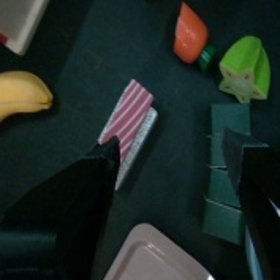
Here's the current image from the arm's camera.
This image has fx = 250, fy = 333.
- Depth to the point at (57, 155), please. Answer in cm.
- Roughly 28.5 centimeters
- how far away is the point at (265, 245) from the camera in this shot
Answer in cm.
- Roughly 10.4 centimeters
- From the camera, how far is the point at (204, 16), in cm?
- Roughly 26.2 centimeters
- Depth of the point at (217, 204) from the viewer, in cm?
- Roughly 21.9 centimeters
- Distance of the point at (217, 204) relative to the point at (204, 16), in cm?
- Roughly 15.1 centimeters
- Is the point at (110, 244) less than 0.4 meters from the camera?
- Yes
